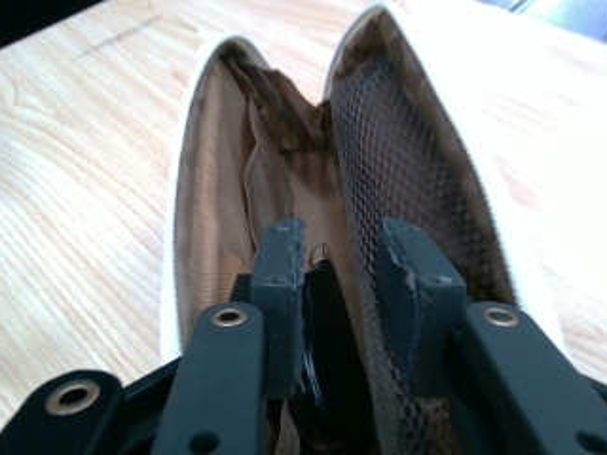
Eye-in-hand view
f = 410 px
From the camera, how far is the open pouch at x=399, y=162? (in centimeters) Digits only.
14.8
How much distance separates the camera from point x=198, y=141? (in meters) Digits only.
0.137
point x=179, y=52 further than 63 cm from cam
no
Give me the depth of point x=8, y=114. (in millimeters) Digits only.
323
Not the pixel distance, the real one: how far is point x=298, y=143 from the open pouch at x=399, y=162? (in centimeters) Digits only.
11.1
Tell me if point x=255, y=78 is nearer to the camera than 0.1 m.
no
